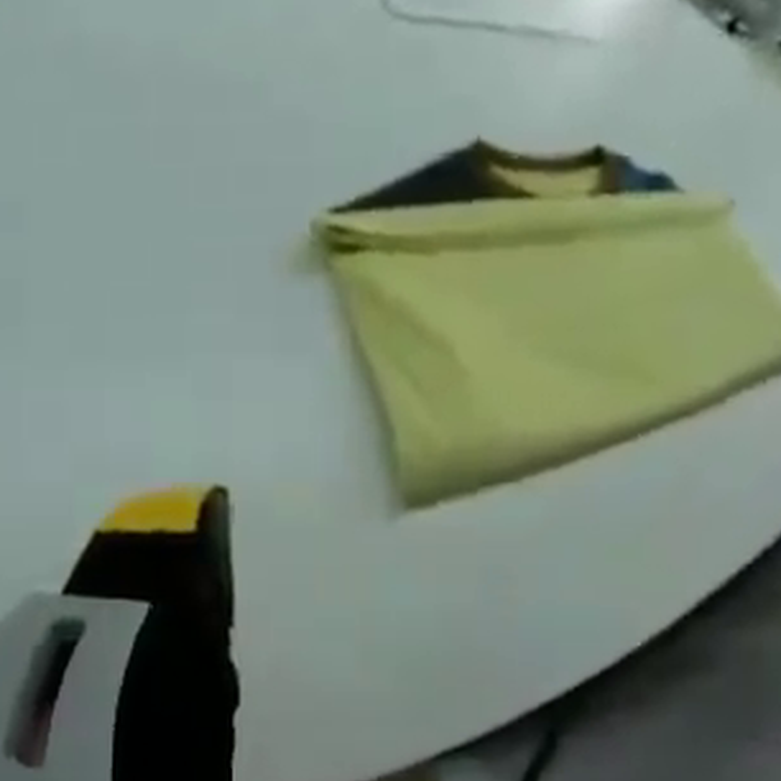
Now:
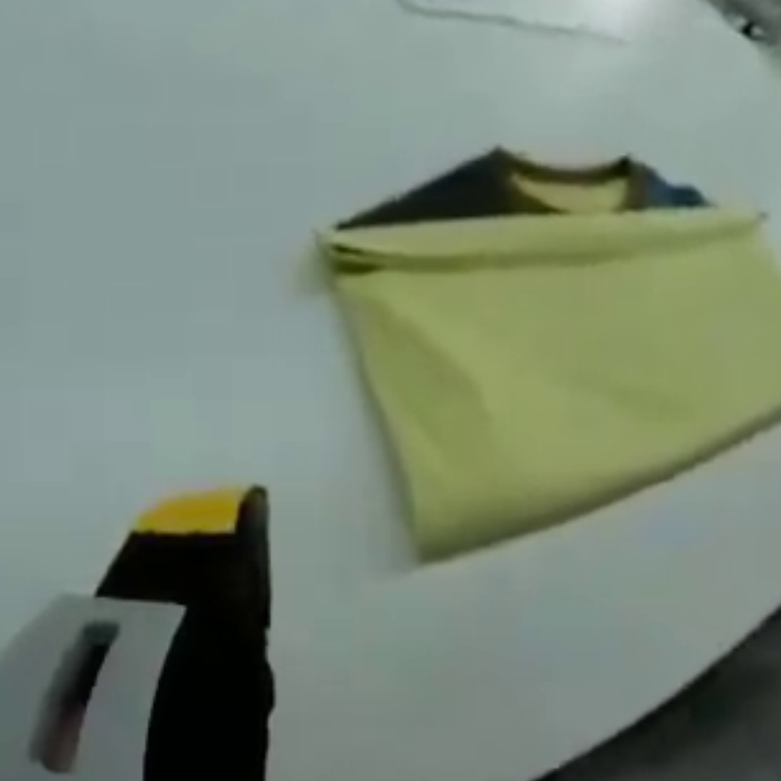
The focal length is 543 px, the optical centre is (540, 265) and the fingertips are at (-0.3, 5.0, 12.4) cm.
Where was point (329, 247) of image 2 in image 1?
[325, 228]
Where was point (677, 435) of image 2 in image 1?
[649, 397]
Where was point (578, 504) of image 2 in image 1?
[553, 456]
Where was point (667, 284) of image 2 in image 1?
[638, 262]
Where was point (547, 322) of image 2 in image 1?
[524, 295]
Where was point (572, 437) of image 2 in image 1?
[548, 396]
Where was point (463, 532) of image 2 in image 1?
[445, 478]
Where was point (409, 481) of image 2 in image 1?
[395, 433]
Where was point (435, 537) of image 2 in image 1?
[418, 483]
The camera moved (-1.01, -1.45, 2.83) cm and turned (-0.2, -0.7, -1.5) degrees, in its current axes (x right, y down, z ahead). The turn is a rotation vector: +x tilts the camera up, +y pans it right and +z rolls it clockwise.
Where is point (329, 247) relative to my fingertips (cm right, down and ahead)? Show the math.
Same point in image 1: (325, 228)
Lens distortion: small
Corrected for the turn = (325, 228) rotated by (0.2, 0.7, 1.5) degrees = (334, 221)
Parallax in y = 221 - 247 = -26 px
Pixels from centre = 221 - 265 = -44 px
Depth = (focal length * move down - pixels from centre * move ahead) / parallax = (543 * (-1.45) - (-44) * 2.83) / (-26) = (-787.35 - (-124.52)) / (-26) = -662.83 / (-26) = 25.5 cm
Right of the camera ≈ -10.5 cm
Down from the camera ≈ -0.9 cm
Offset = (right, down, depth) - fingertips = (-10.5, -0.9, 25.5) - (-0.3, 5.0, 12.4) = (-10.2, -5.9, 13.1) cm
Between the fingers? no
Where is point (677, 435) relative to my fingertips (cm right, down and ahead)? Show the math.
Same point in image 1: (649, 397)
Lens distortion: too large to triangulate
Estimated depth ≈ 28.0 cm
Right of the camera ≈ 7.5 cm
Down from the camera ≈ 9.3 cm
Offset = (right, down, depth) - fingertips = (7.5, 9.3, 28.0) - (-0.3, 5.0, 12.4) = (7.8, 4.3, 15.6) cm
Between the fingers? no
